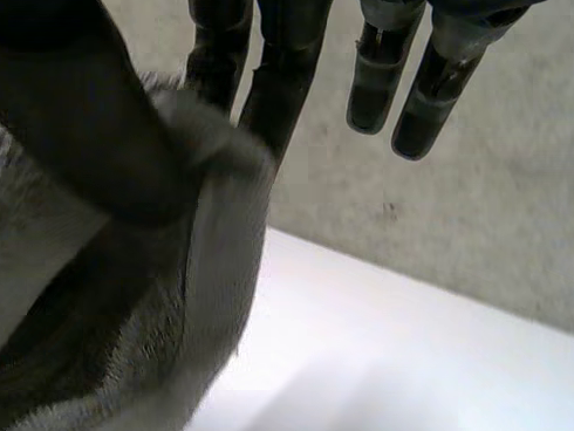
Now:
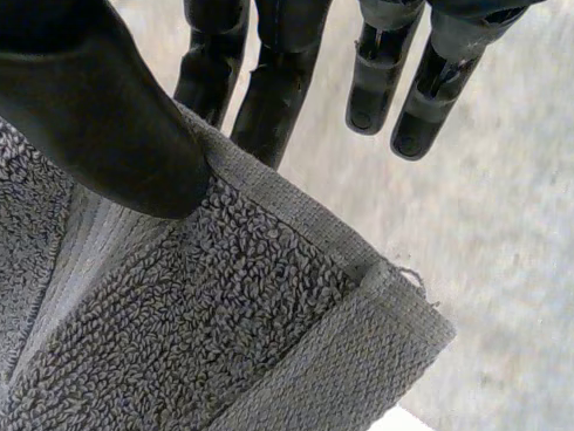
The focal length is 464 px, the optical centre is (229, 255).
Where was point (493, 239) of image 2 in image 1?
[557, 55]
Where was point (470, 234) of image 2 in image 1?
[524, 60]
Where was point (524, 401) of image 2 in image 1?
out of view
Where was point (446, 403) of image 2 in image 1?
[542, 281]
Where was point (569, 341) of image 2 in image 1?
out of view
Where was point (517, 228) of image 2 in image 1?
out of view
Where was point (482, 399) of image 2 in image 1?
out of view
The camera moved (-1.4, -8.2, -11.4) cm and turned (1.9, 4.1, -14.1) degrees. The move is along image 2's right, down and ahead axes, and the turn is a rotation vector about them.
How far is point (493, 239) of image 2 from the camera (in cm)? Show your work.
Same point in image 1: (557, 55)
Lens distortion: too large to triangulate
Estimated depth ≈ 60.3 cm
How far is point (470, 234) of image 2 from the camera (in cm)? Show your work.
Same point in image 1: (524, 60)
Lens distortion: small
Corrected for the turn = (524, 60) rotated by (-1.9, -4.1, 14.1) degrees = (511, 155)
Parallax in y = 155 - 234 = -79 px
Pixels from centre = 155 - 255 = -100 px
Depth = (focal length * move down - pixels from centre * move ahead) / parallax = (464 * (-8.2) - (-100) * (-11.4)) / (-79) = (-3804.8 - 1140) / (-79) = -4944.8 / (-79) = 62.6 cm
